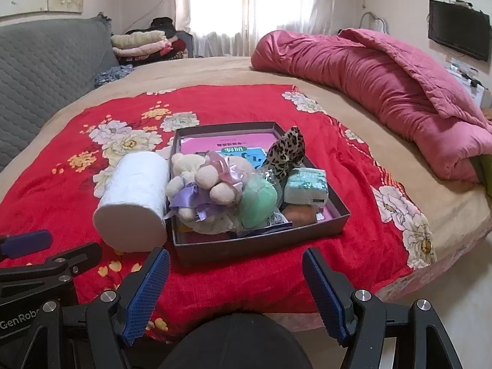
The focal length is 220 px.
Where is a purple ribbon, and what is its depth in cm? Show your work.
Position in the image: (194, 197)
Edges: (171, 198), (225, 206)
Size in pixels = sqrt((225 - 171)^2 + (206 - 198)^2) = 55 px
Actual size: about 6.2 cm
Depth = focal length * actual size / size in pixels = 220 * 6.2 / 55 = 24.8 cm
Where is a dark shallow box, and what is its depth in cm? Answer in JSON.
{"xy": [263, 236], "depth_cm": 24.4}
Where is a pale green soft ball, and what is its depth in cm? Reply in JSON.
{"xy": [258, 202], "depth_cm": 24.4}
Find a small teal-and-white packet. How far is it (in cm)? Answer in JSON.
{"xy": [305, 185], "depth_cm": 25.6}
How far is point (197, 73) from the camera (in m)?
1.09
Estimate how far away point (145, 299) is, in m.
0.08
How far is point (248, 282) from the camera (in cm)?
23.3
